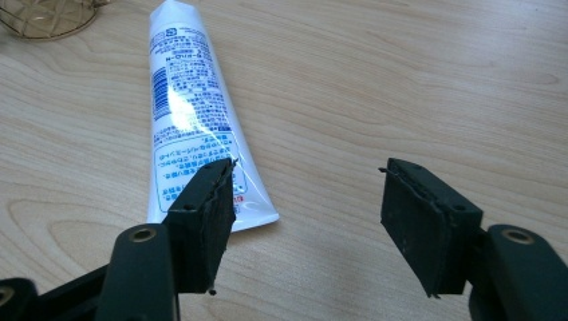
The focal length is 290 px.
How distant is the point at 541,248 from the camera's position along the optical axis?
0.199 ft

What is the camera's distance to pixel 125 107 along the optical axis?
187 millimetres

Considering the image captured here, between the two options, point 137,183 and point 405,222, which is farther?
point 137,183

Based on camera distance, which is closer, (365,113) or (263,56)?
(365,113)

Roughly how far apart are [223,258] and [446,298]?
9.9 cm

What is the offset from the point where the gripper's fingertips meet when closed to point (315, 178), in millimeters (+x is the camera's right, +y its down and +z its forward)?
(9, 3, 47)

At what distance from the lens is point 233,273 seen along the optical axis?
131 millimetres

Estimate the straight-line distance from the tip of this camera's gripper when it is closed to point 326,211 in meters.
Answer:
0.043

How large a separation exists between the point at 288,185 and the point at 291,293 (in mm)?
54

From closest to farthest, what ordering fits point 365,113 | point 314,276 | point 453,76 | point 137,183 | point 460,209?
point 460,209
point 314,276
point 137,183
point 365,113
point 453,76

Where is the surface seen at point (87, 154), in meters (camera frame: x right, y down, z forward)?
(-0.113, -0.003, 0.167)

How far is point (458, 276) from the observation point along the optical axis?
0.071 meters

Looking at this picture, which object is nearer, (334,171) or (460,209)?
(460,209)

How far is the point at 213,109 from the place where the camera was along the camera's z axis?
15.2 cm

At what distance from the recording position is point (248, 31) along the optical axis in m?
0.237

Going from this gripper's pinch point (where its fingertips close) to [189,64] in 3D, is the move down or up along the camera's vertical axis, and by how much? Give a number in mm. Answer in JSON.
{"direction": "up", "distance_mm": 59}

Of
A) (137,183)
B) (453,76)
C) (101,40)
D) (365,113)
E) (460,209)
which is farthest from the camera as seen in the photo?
(101,40)

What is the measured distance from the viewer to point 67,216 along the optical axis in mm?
145

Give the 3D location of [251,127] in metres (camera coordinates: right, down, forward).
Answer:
(-0.020, -0.020, 0.179)

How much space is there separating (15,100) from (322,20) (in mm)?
231

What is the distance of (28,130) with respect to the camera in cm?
17.6

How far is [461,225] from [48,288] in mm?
161

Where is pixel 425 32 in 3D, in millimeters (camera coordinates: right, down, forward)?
(117, -105, 239)

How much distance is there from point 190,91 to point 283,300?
0.366 ft

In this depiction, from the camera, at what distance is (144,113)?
18.5cm

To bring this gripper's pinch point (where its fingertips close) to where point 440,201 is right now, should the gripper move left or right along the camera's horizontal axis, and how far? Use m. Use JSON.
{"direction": "right", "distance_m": 0.030}

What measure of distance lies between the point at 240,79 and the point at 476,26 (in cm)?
20.6
